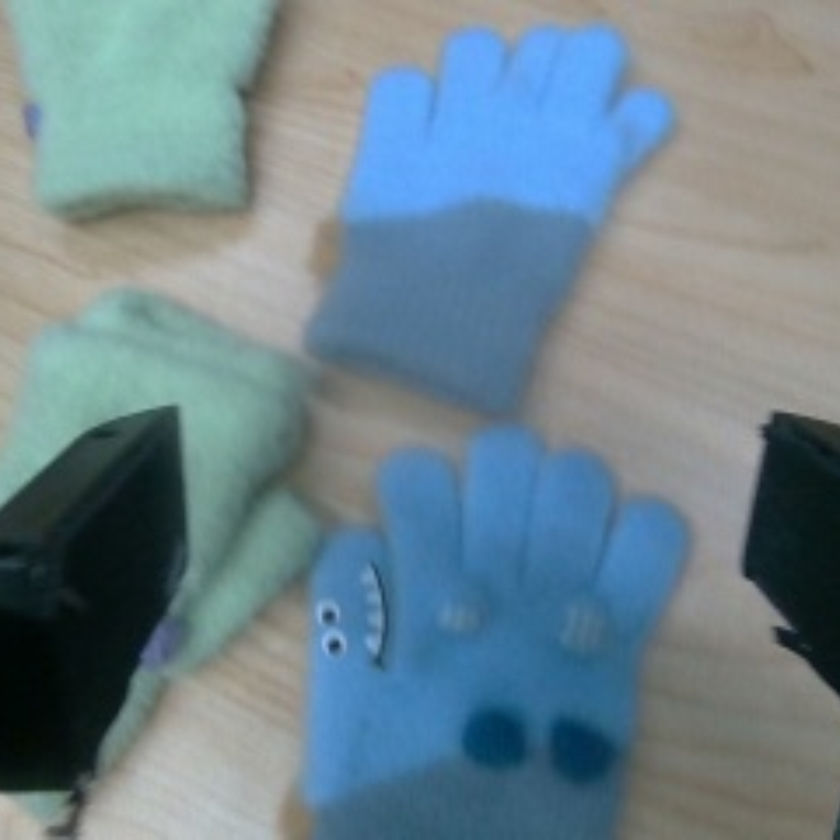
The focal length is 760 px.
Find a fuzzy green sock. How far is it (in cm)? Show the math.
Location: (138, 68)
Edges: (29, 110), (243, 110)
Size in pixels = 243 - 29 = 214 px
Real size ≈ 6.3 cm
Depth = focal length × real size / size in pixels = 760 × 6.3 / 214 = 22.4 cm
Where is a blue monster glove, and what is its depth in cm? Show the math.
Location: (488, 610)
Edges: (314, 629), (643, 641)
Size in pixels = √((643 - 314)² + (641 - 629)²) = 329 px
Real size ≈ 7.6 cm
Depth = focal length × real size / size in pixels = 760 × 7.6 / 329 = 17.6 cm
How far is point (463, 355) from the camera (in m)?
0.19
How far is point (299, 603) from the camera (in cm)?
18.7
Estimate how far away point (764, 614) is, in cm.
18.3
